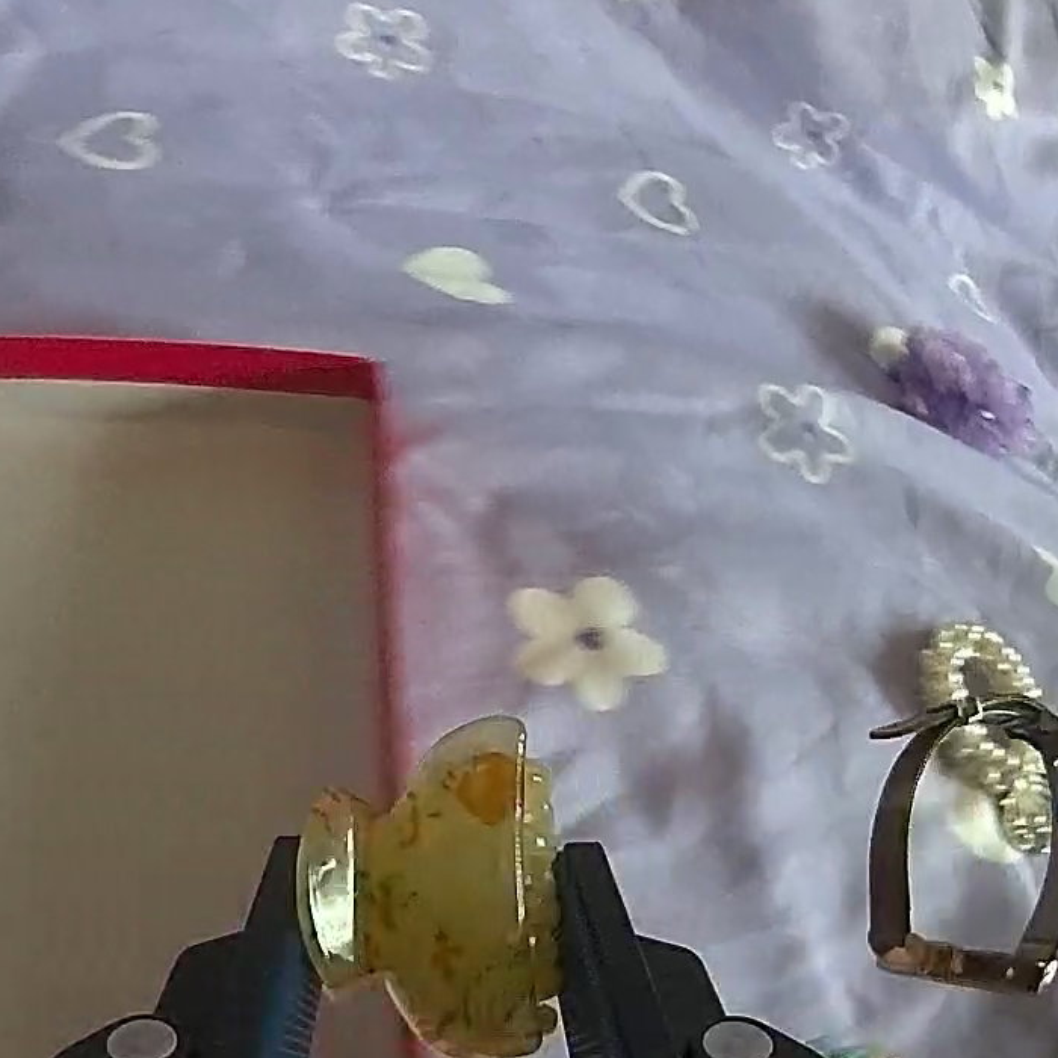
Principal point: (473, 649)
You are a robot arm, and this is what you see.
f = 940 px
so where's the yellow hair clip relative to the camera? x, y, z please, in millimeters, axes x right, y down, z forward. (0, 31, 107)
